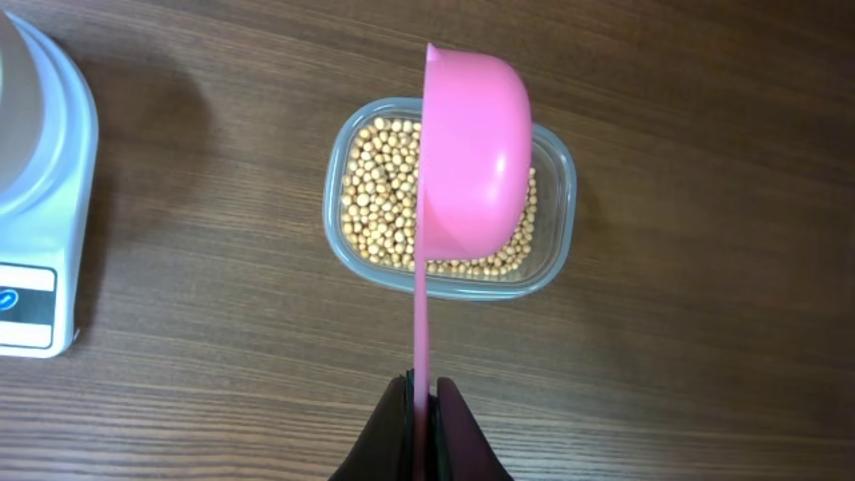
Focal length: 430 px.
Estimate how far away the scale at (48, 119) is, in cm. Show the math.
Physical size ≈ 20.7 cm
Edge pixels: (48, 39), (48, 356)
Apparent size = 356 - 39 = 317 px
Depth = focal length × physical size / apparent size = 430 × 20.7 / 317 = 28.1 cm
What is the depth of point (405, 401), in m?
0.079
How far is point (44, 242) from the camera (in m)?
0.277
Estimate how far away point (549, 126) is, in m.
0.364
